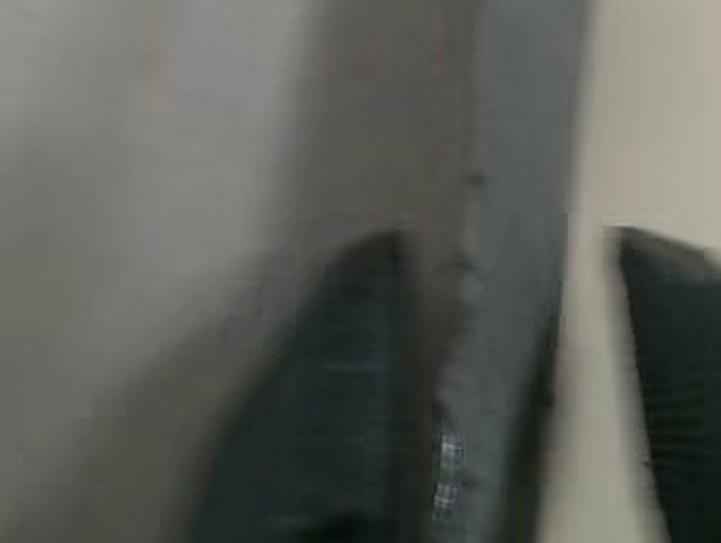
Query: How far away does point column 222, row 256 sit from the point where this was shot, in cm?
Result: Maybe 11.3 cm.
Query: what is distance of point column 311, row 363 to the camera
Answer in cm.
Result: 7.2 cm, roughly.
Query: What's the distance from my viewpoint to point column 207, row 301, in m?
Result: 0.111 m.
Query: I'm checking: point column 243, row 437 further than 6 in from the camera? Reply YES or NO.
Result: NO.
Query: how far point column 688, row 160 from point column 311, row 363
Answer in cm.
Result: Around 7.4 cm.
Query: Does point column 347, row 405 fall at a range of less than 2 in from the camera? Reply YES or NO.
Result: NO.
